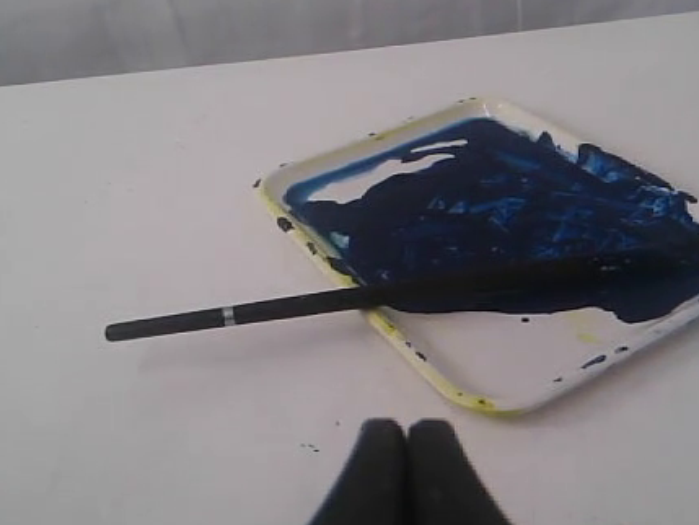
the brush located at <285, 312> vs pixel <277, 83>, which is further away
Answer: pixel <277, 83>
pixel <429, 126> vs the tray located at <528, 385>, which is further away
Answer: pixel <429, 126>
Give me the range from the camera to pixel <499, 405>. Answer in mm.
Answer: approx. 320 mm
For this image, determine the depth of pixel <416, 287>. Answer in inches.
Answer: approx. 15.4 in
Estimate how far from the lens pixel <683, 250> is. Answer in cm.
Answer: approx. 40.1 cm
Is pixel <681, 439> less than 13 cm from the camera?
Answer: no
